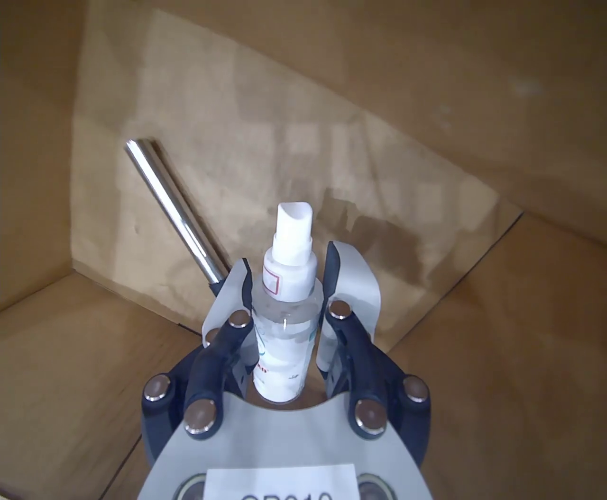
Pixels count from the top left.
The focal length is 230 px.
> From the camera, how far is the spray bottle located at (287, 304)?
10.4 centimeters
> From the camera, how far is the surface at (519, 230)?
13.0 centimeters
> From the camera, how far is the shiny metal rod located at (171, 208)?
15.0 centimeters
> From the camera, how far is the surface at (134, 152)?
13.8 centimeters
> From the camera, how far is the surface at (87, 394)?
14.5 centimeters
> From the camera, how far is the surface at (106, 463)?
12.4 centimeters
